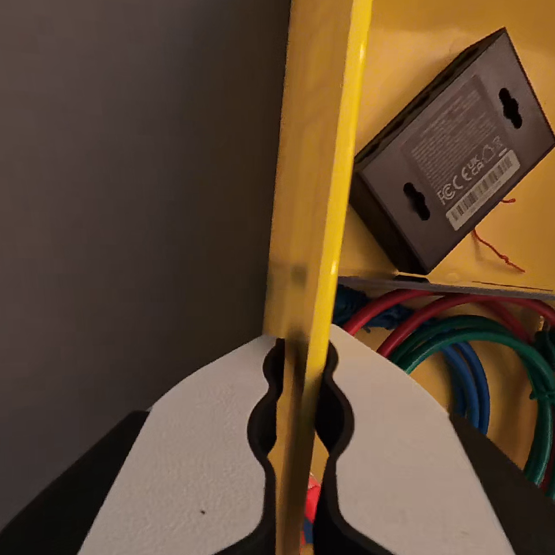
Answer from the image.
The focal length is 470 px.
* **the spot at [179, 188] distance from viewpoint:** 0.192 m
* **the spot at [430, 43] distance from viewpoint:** 0.209 m
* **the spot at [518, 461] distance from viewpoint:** 0.239 m
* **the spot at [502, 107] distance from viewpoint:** 0.194 m
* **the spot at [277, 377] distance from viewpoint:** 0.119 m
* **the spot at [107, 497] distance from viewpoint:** 0.072 m
